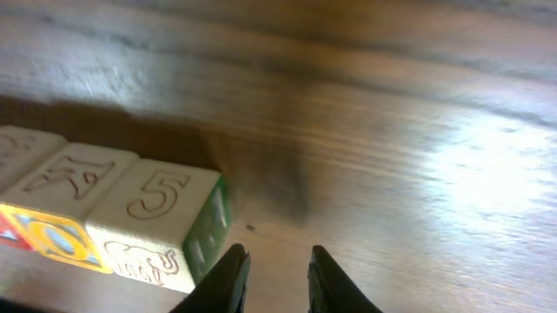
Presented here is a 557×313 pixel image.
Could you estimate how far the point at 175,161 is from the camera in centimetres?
9.8

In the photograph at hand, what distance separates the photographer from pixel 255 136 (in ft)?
0.272

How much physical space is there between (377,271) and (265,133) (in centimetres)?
7.4

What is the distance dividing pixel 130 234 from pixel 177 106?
0.038 metres

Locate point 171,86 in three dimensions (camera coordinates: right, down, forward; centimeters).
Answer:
(-2.9, -1.9, 7.9)

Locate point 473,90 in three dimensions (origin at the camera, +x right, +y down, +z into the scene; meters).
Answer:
(0.043, -0.014, 0.061)

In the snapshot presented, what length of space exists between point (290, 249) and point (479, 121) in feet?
0.262

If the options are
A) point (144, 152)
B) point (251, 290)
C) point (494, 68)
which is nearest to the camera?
point (494, 68)

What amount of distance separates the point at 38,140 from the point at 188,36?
0.073 m

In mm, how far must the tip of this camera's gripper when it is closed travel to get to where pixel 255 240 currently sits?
24

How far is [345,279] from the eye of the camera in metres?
0.069

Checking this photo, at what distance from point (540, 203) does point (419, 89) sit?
48 millimetres

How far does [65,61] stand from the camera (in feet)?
0.270

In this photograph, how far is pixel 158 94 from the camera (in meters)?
0.082

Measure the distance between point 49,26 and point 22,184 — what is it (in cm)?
4.8

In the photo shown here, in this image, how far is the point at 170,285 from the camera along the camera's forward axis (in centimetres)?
8.9

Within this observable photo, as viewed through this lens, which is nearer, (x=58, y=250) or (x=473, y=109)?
(x=473, y=109)

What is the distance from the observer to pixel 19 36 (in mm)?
80

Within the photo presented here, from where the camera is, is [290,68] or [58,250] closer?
[290,68]

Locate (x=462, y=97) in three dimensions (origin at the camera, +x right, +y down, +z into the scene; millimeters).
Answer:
(42, -13, 63)

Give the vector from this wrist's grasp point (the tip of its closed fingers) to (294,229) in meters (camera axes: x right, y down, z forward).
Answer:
(0.007, -0.007, 0.012)

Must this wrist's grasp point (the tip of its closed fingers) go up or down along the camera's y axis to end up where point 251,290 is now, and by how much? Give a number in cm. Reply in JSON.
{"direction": "down", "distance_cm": 3.6}

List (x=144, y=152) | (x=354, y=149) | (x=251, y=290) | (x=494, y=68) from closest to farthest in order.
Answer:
(x=494, y=68) < (x=354, y=149) < (x=144, y=152) < (x=251, y=290)

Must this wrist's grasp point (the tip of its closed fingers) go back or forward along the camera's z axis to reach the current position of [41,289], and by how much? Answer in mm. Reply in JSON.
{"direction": "forward", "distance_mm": 152}

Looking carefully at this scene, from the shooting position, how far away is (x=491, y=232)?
3.36 inches

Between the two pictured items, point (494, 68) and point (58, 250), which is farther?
point (58, 250)

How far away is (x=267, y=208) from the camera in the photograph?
103 mm
